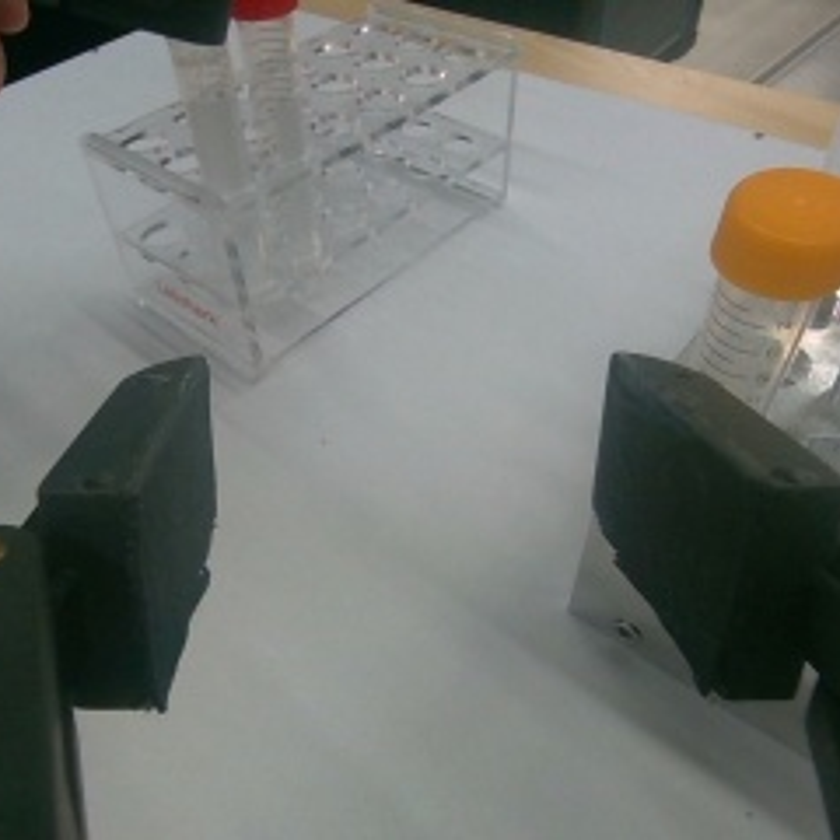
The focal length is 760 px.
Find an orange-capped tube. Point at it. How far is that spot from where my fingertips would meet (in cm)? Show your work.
Where the fingertips would meet: pixel (412, 478), depth ≈ 11.2 cm
Orange-capped tube: pixel (799, 215), depth ≈ 11.5 cm
Forward = object depth - fingertip depth = 11.5 - 11.2 = 0.3 cm
Right of the fingertips ≈ 5.9 cm
Down from the fingertips ≈ -4.0 cm
Distance = √(forward² + right² + down²) = √(0.3² + 5.9² + (-4.0)²) = 7.1 cm
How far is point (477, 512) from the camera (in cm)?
23.6
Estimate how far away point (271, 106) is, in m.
0.236
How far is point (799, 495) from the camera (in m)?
0.073
